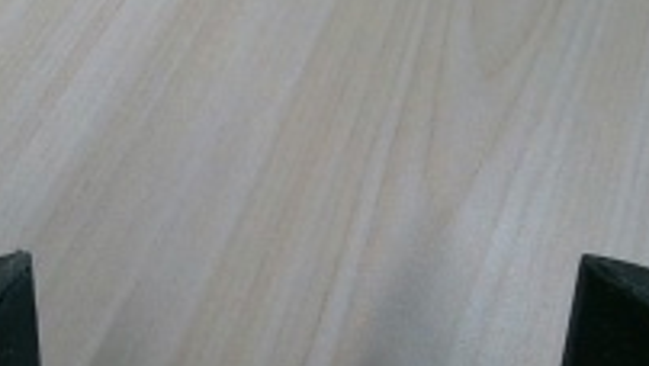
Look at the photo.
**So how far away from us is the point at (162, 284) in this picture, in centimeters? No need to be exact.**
It's about 13 centimeters away.

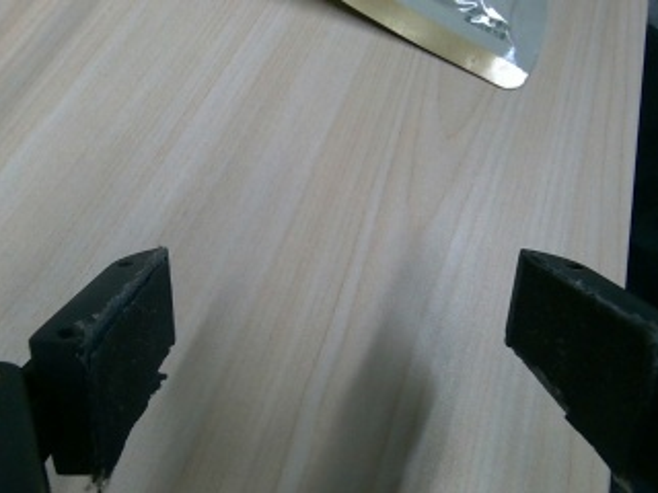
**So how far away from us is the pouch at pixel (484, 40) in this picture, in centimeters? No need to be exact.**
It's about 18 centimeters away.

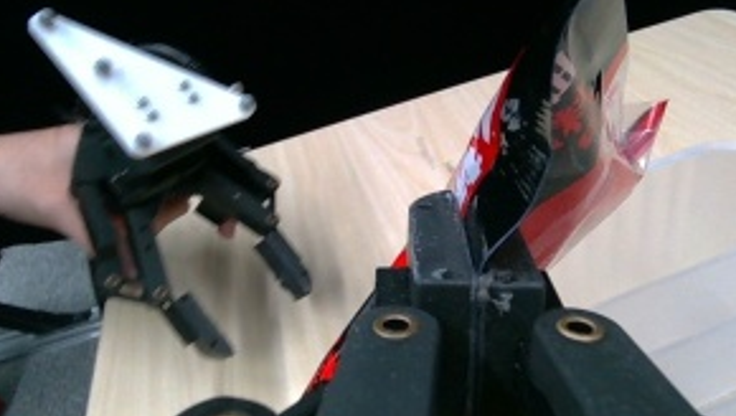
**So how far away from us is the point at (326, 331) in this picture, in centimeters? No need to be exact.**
It's about 33 centimeters away.

